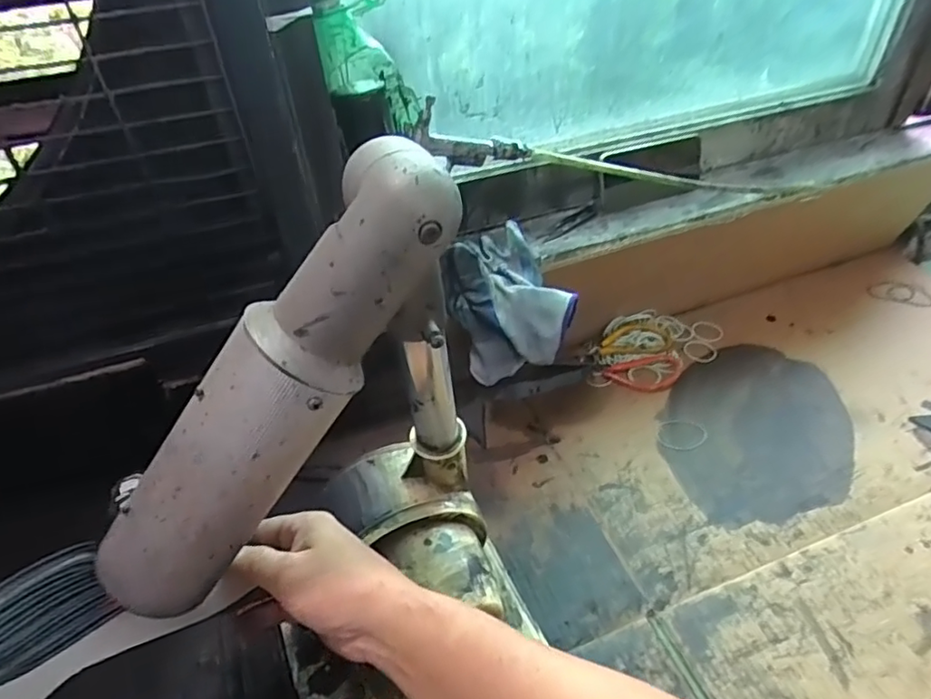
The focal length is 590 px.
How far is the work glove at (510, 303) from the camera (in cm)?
66.1
